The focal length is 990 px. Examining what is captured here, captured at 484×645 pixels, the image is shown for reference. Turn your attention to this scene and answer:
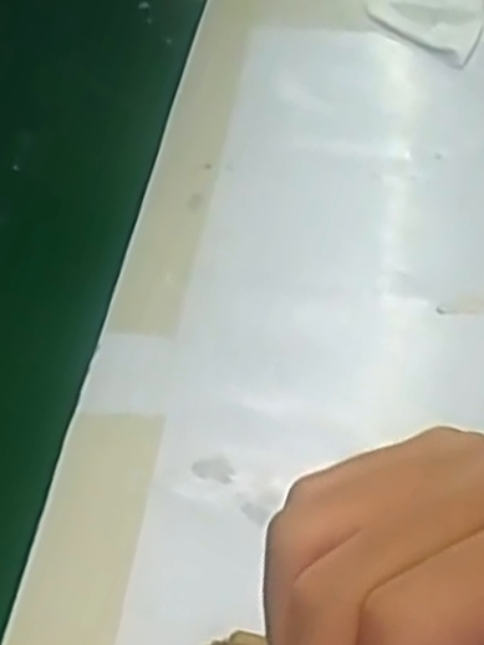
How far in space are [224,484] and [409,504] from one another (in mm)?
205

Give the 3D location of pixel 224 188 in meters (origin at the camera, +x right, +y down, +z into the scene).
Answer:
(-0.009, -0.074, 0.555)

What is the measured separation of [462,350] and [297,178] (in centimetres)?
14.6

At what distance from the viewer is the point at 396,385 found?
469 mm

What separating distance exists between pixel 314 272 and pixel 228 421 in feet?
0.358

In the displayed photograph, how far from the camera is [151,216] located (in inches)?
20.76

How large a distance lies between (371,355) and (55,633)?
20.0 centimetres

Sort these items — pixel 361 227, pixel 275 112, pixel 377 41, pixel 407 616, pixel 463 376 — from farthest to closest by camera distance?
pixel 377 41, pixel 275 112, pixel 361 227, pixel 463 376, pixel 407 616

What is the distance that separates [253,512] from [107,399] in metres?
0.094

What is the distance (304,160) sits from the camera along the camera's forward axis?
0.576m

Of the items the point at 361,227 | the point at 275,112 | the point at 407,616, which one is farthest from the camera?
the point at 275,112

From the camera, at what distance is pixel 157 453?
43.3 centimetres

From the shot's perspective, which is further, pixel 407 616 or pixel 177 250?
pixel 177 250

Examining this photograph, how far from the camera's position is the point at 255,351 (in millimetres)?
482

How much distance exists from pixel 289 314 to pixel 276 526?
0.898 ft

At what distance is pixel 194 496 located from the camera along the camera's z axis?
0.413 metres

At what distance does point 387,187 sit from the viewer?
0.563 meters

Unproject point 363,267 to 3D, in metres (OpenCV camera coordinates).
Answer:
(0.063, -0.028, 0.516)

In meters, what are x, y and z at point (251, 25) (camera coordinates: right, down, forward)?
(0.007, -0.202, 0.688)

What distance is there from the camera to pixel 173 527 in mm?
404

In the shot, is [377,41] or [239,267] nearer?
[239,267]

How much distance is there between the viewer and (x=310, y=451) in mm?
433

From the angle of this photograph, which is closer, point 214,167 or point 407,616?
point 407,616
